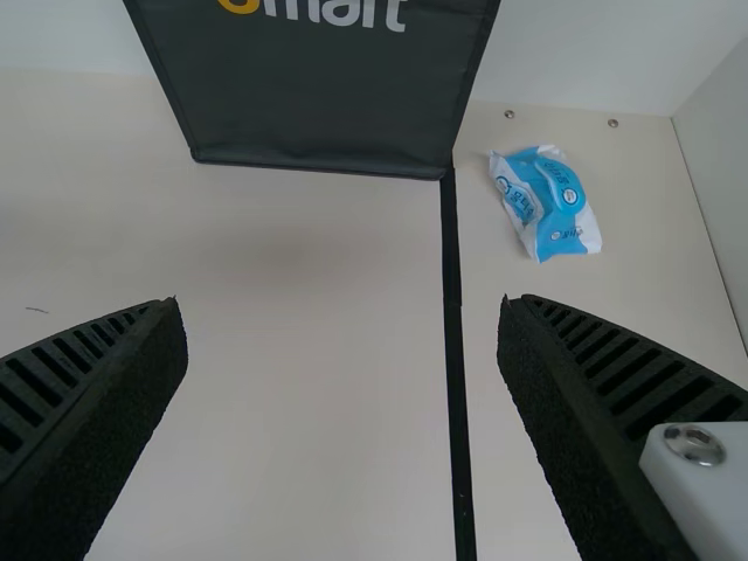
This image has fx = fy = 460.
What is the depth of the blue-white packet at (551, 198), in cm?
48.4
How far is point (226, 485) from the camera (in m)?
0.38
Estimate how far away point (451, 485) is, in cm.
39.8
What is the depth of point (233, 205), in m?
0.50
